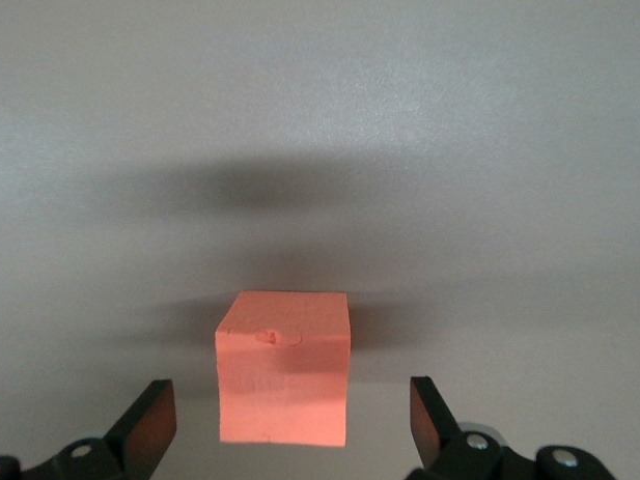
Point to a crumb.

I can't tell, because I don't see any crumb.

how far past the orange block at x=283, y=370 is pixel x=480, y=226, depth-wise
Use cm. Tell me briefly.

The gap is 4.3 cm.

